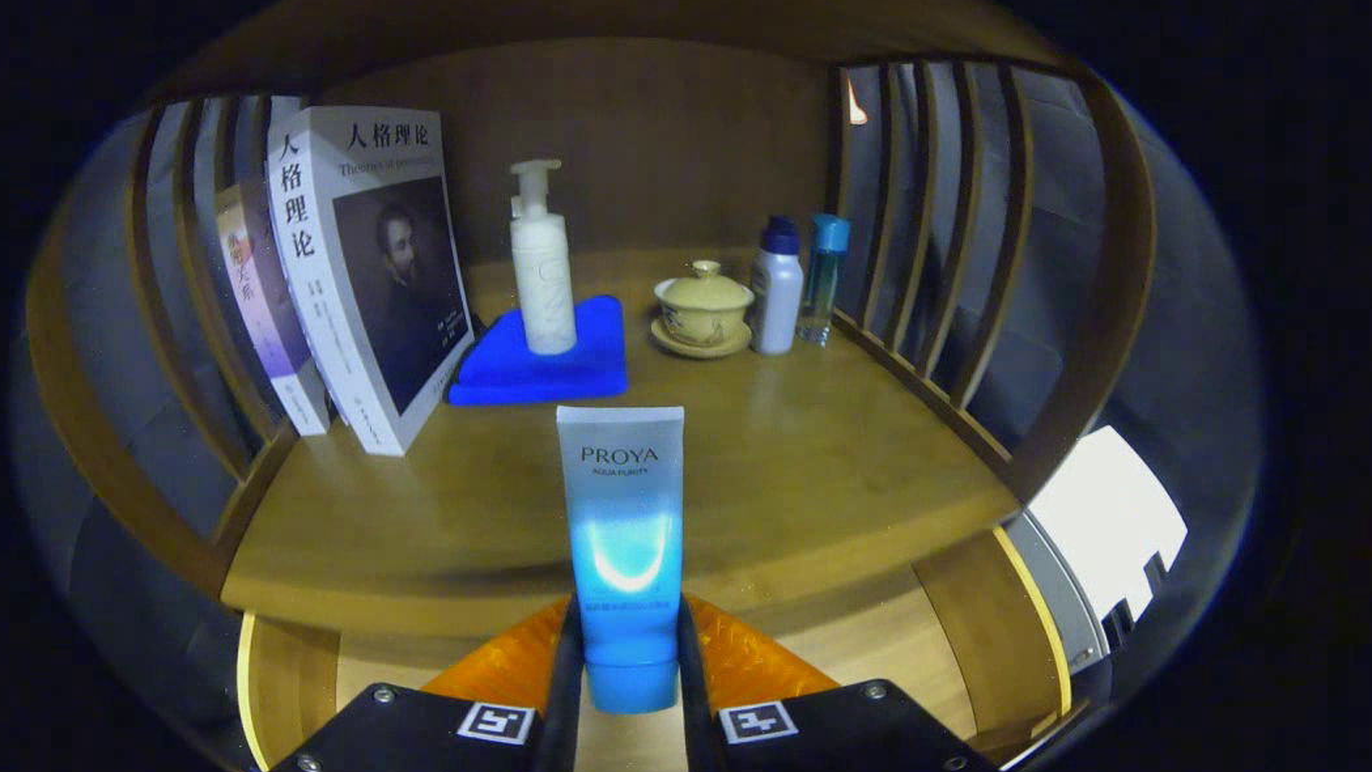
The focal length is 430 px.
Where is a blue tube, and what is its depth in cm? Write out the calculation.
Location: (623, 547)
Edge pixels: (572, 560), (682, 560)
Span in the image = 682 - 572 = 110 px
Real span ~ 3.2 cm
Distance = focal length * real span / span in the image = 430 * 3.2 / 110 = 12.5 cm
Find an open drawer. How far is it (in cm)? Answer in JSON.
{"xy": [916, 639], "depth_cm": 23.9}
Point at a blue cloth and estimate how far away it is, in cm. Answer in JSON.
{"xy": [552, 370], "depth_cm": 31.7}
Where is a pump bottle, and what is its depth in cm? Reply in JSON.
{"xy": [543, 264], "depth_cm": 29.4}
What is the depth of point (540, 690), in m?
0.078
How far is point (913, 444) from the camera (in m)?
0.264
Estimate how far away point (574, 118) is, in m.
0.293
